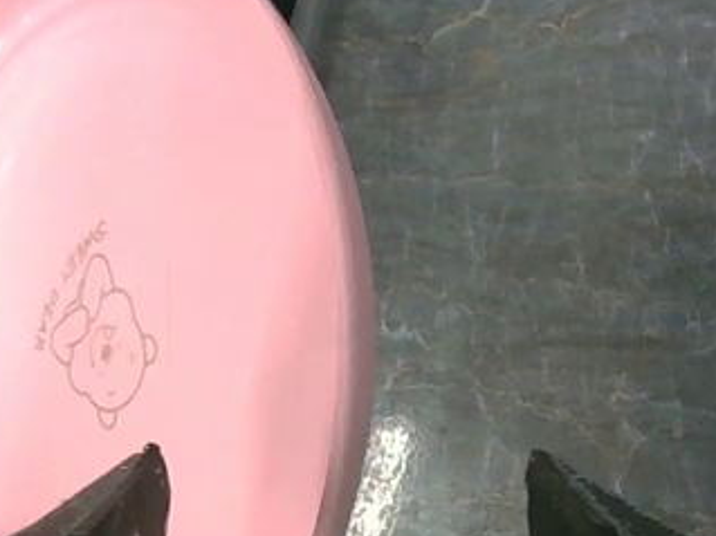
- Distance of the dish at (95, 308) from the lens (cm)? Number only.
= 22.4
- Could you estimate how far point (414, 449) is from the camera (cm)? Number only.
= 47.9
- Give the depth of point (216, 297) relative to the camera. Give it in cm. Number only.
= 19.4
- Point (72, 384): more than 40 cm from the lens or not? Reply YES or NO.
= NO
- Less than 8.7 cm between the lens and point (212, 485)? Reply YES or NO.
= NO
